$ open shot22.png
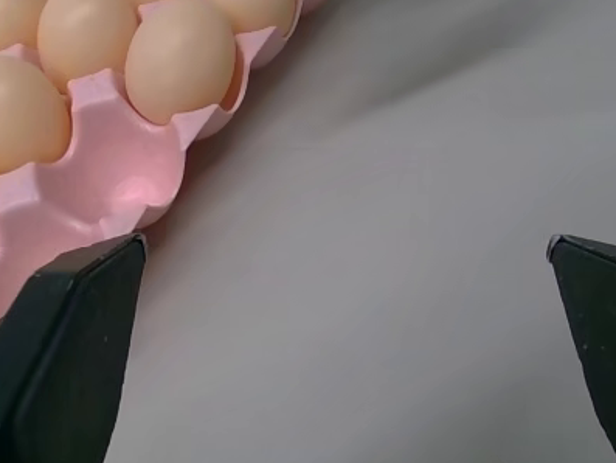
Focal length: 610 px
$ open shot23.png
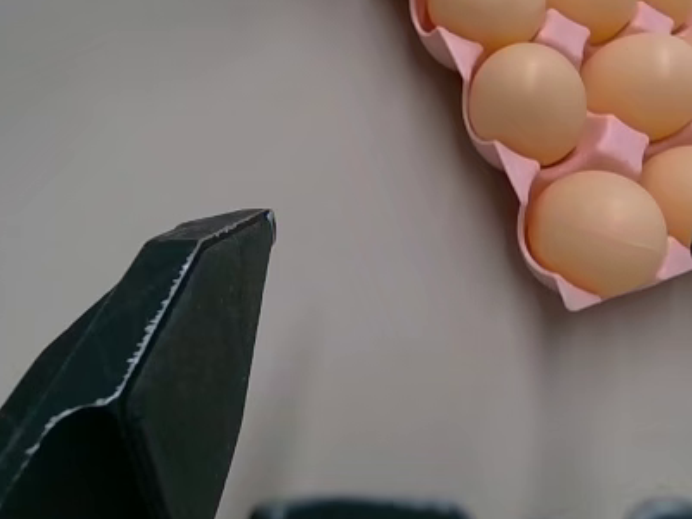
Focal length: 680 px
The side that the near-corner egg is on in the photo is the right.
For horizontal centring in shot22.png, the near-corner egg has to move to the right.
